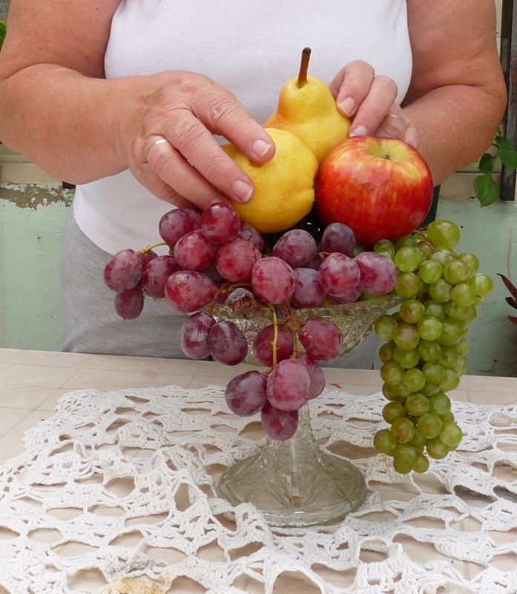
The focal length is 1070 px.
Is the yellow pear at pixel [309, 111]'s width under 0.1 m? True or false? True
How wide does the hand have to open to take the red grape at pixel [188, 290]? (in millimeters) Probably around 25 mm.
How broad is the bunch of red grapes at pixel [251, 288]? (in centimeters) About 15.1 cm, judging by the image.
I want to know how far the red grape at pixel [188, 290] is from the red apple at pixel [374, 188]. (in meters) That's roughly 0.142 m.
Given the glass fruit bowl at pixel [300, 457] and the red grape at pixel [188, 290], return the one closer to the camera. The red grape, it seems.
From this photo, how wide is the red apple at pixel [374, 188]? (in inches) 3.0 in wide.
